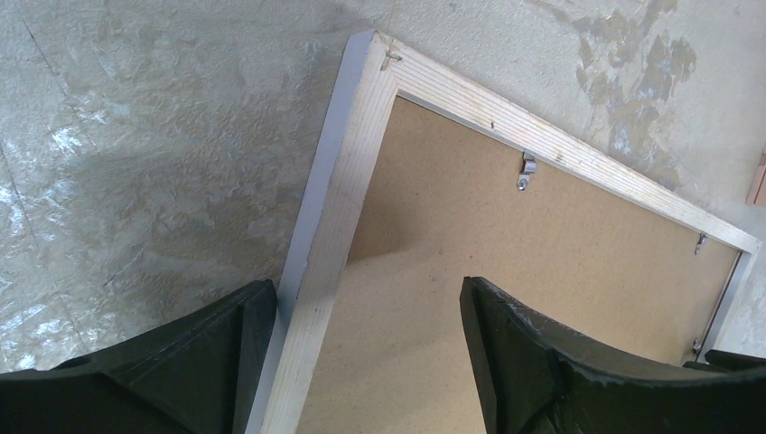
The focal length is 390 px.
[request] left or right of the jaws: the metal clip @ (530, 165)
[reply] Right.
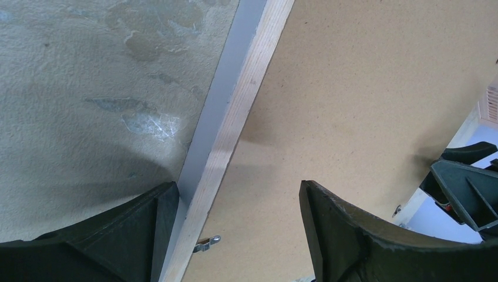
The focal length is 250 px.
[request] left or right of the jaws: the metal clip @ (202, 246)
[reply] Left.
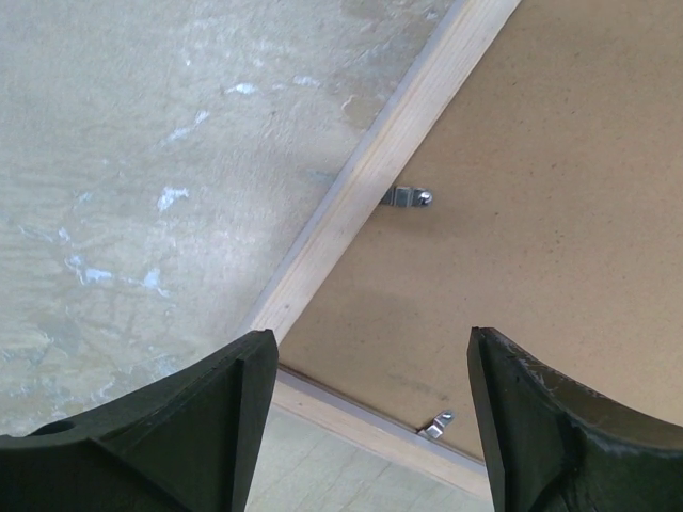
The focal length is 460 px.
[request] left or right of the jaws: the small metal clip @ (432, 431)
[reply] Right.
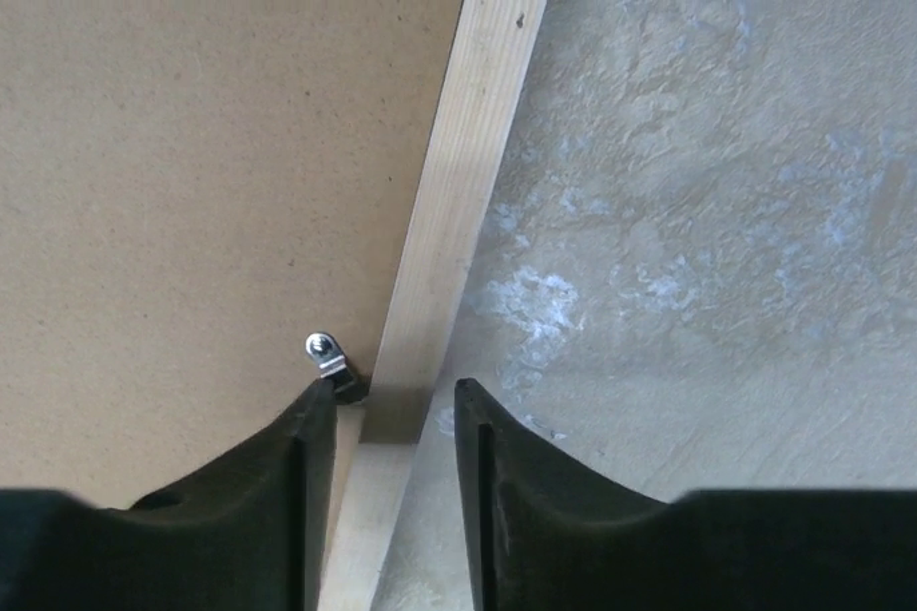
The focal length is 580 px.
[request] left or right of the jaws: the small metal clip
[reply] Left.
